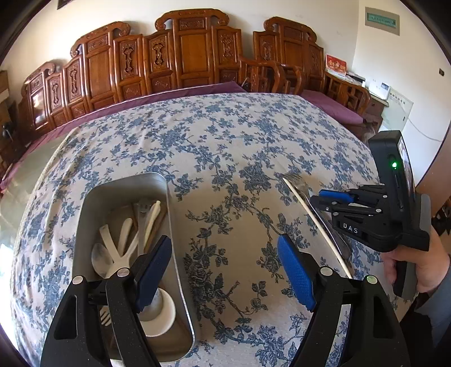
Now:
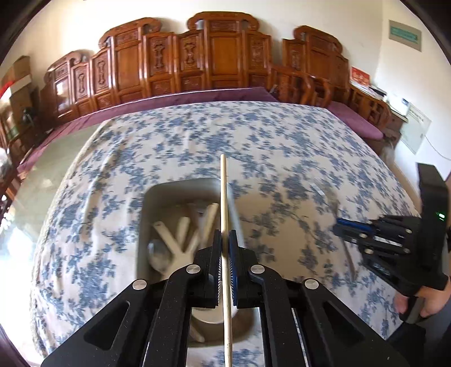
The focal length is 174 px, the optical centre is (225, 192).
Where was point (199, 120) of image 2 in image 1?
[159, 117]
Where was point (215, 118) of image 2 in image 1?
[175, 114]
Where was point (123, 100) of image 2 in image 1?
[96, 107]
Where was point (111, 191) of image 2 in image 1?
[69, 198]
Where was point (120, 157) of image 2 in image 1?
[81, 163]
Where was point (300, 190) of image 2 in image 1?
[261, 179]
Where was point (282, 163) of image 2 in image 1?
[241, 151]
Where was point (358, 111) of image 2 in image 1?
[336, 98]
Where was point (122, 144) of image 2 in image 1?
[83, 150]
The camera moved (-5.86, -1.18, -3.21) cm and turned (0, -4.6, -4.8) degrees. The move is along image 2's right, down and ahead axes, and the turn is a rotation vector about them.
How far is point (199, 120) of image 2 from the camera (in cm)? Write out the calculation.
In image 1: (159, 117)
Lens distortion: too large to triangulate
Estimated depth ≈ 48.9 cm
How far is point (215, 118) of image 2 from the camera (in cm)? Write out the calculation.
In image 1: (175, 114)
Lens distortion: too large to triangulate
Estimated depth ≈ 49.6 cm
